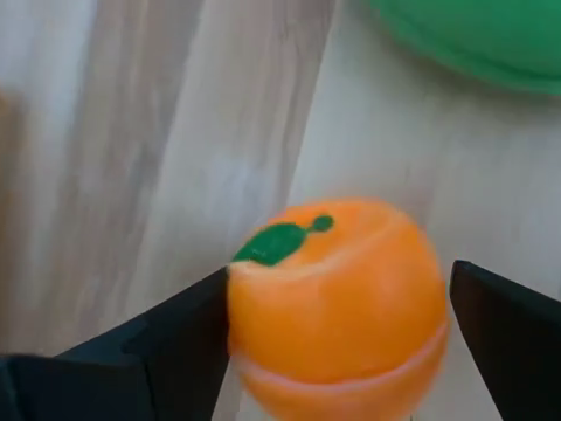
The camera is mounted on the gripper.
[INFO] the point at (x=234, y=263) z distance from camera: 0.095 metres
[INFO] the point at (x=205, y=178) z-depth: 0.126 metres
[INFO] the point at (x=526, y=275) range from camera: 0.112 metres
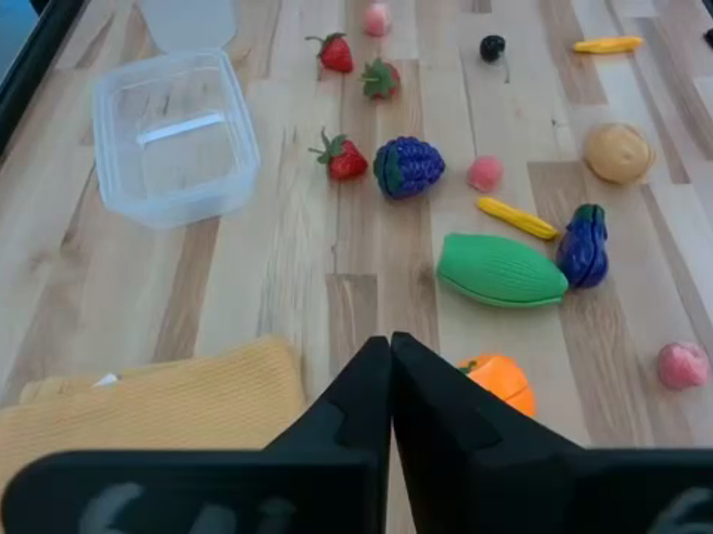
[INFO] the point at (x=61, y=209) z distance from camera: 0.407 metres
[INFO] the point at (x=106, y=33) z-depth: 0.539 metres
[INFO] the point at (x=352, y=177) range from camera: 0.419 metres
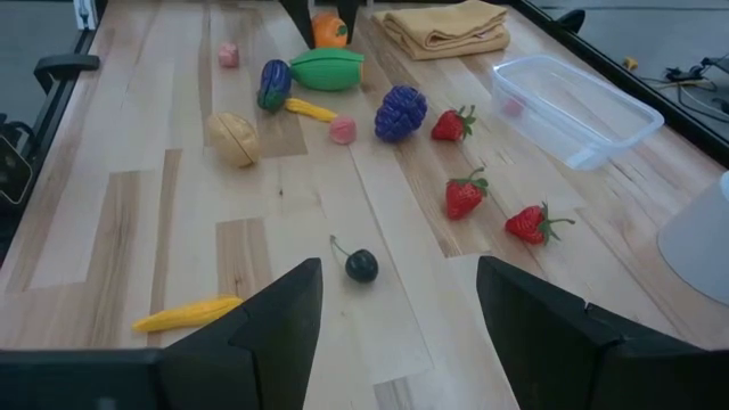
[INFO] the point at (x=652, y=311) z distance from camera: 0.297 metres
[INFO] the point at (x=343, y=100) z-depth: 0.448 metres
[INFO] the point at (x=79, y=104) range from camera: 0.387 metres
